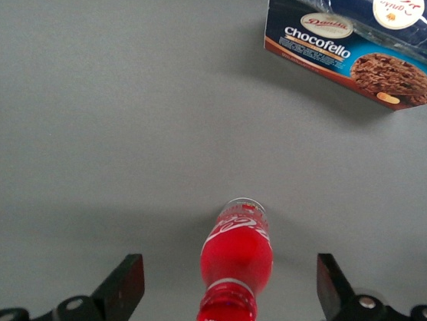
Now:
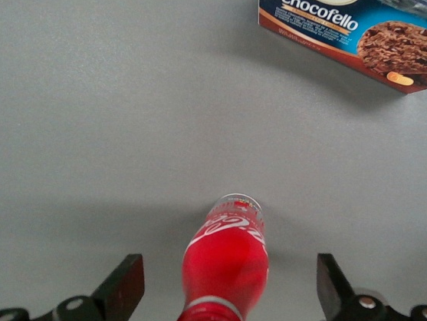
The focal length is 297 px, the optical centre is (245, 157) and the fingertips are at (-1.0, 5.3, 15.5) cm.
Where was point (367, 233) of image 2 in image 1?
[360, 234]
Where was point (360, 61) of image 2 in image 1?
[353, 82]
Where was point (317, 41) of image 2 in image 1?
[316, 65]
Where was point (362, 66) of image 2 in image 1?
[356, 86]
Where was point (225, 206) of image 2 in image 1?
[235, 209]
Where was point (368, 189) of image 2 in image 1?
[361, 194]
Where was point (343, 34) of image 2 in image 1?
[337, 61]
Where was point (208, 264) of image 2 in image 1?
[224, 256]
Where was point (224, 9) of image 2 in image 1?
[233, 34]
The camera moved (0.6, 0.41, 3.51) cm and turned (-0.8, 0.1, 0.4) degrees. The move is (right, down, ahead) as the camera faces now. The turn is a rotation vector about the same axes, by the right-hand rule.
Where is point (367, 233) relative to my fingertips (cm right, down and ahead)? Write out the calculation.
Match in image 1: (360, 234)
Lens distortion: small
Without the rotation = (360, 234) rotated by (0.8, -0.1, -0.4) degrees = (360, 229)
Disparity in x = 360 - 367 = -7 px, too small to triangulate
Depth ≈ 28.7 cm
Right of the camera = (x - centre x) · depth / focal length = (367 - 245) · 28.7 / 297 = 11.8 cm
Down from the camera = (y - centre y) · depth / focal length = (233 - 157) · 28.7 / 297 = 7.3 cm
Offset = (right, down, depth) - fingertips = (11.8, 7.3, 28.7) - (-1.0, 5.3, 15.5) = (12.8, 2.0, 13.2) cm
Is that point where the fingertips would close? no
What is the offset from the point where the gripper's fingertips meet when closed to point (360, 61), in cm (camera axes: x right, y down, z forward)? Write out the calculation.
Match in image 1: (353, 82)
Lens distortion: small
Without the rotation = (353, 82) rotated by (0.8, -0.1, -0.4) degrees = (352, 77)
Disparity in y = 77 - 61 = 16 px
Pixels from centre = 77 - 157 = -80 px
Depth = (focal length · move down - pixels from centre · move ahead) / disparity = (297 · 0.41 - (-80) · 3.51) / 16 = (121.77 - (-280.8)) / 16 = 402.57 / 16 = 25.2 cm
Right of the camera ≈ 9.8 cm
Down from the camera ≈ -8.3 cm
Offset = (right, down, depth) - fingertips = (9.8, -8.3, 25.2) - (-1.0, 5.3, 15.5) = (10.8, -13.6, 9.7) cm
Is that point where the fingertips would close? no
